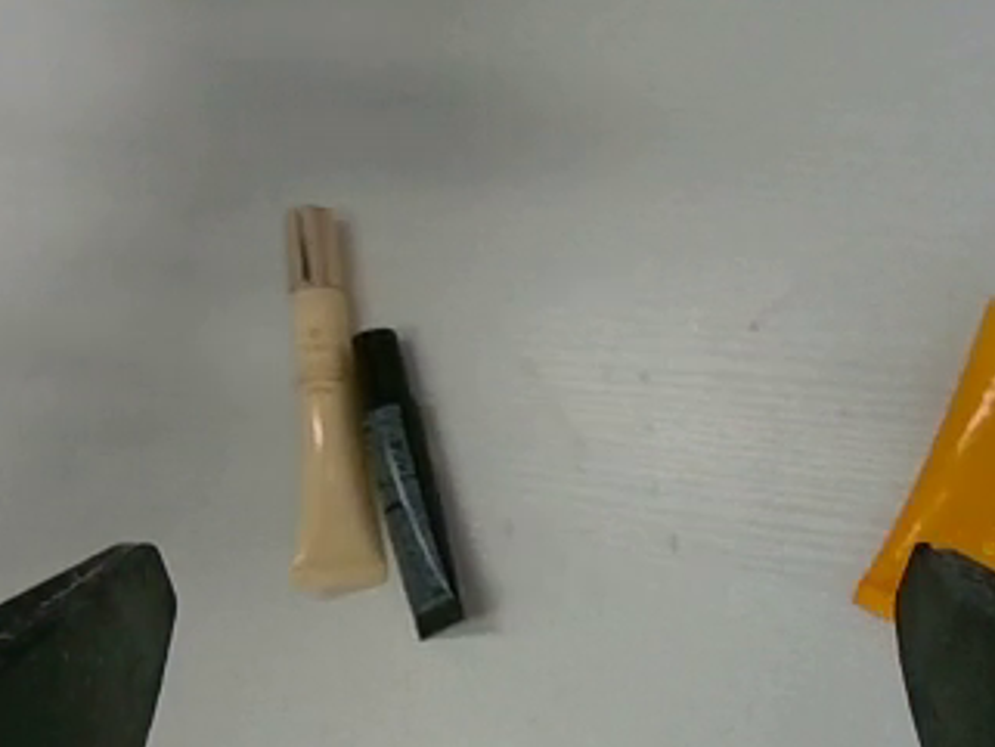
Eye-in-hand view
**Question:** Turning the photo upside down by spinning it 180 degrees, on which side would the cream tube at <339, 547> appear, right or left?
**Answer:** right

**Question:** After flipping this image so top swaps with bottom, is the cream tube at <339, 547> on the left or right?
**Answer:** left

